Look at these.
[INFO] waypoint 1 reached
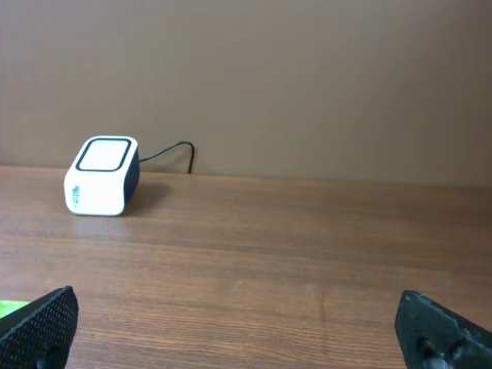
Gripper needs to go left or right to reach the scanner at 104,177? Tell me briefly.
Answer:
My answer: left.
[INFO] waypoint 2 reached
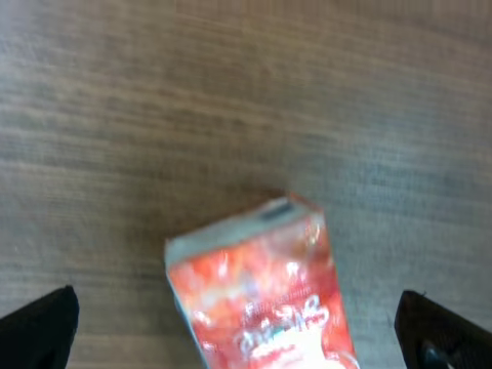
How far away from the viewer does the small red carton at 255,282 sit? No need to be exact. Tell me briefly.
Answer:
Depth: 10 cm.
